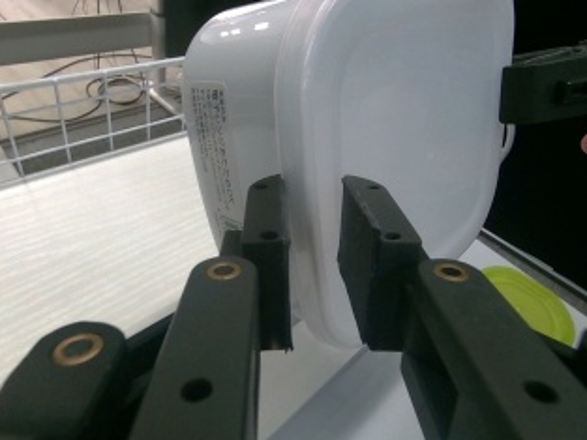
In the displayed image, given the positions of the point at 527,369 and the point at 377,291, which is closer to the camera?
the point at 527,369

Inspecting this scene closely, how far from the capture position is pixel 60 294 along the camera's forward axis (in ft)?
1.271

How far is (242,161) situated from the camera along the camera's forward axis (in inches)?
6.21

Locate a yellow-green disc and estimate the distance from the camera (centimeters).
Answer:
(526, 300), 43.4 centimeters

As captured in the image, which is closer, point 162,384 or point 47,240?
point 162,384

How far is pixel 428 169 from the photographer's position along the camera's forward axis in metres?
0.184

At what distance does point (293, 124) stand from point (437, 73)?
0.269ft

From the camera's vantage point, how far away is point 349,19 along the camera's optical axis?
0.369 feet

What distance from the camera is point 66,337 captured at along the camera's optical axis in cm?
6.1

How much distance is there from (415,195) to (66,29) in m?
1.678

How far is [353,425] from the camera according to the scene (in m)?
0.355

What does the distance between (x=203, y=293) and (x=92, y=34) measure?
70.28 inches

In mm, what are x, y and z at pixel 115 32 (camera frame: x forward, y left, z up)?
(1585, 702, 739)

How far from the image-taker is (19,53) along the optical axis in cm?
137.6

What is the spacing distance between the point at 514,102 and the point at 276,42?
4.64 inches

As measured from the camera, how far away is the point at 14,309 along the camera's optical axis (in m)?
0.367

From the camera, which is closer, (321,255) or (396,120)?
(321,255)

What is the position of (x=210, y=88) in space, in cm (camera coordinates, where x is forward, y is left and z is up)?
(15.6, 3.2, 5.1)
